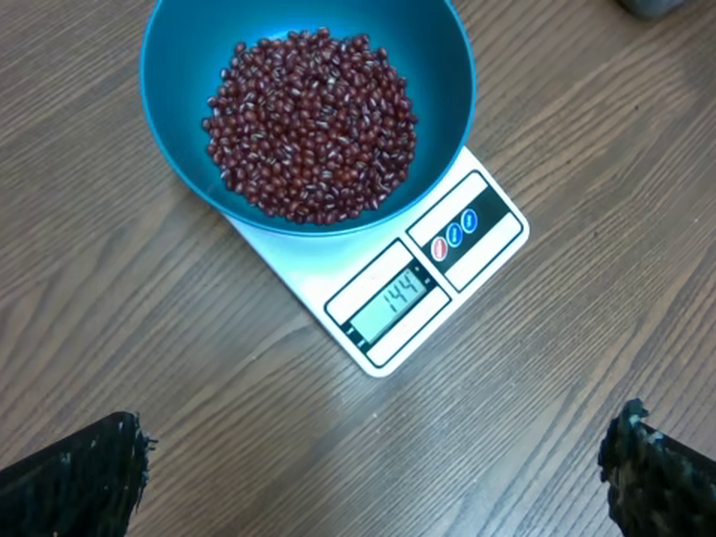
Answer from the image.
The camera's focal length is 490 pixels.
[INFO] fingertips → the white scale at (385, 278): 22.1 centimeters.
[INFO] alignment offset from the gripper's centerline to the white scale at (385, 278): Right: 0.2 centimeters and down: 7.1 centimeters.
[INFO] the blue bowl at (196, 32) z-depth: 26.4 centimeters.
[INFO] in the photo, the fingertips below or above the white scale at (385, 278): Below.
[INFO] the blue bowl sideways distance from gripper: Left: 10.3 centimeters.
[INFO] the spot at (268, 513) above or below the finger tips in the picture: Below.
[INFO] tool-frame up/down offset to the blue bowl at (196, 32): Up: 7.3 centimeters.
